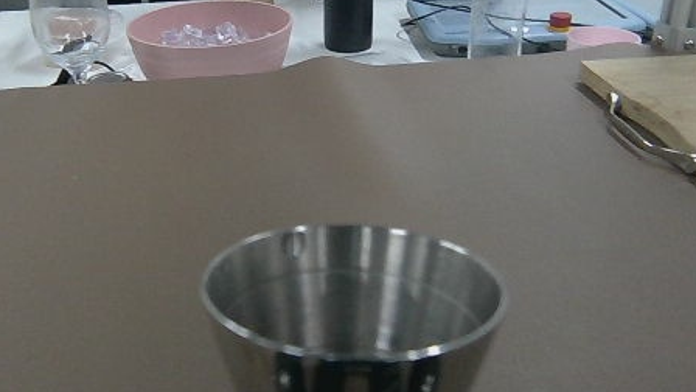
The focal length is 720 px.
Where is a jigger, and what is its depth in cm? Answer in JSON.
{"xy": [353, 330], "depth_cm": 17.1}
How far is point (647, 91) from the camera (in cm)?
55.3
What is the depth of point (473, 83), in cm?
62.7
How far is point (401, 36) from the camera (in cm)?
109.1
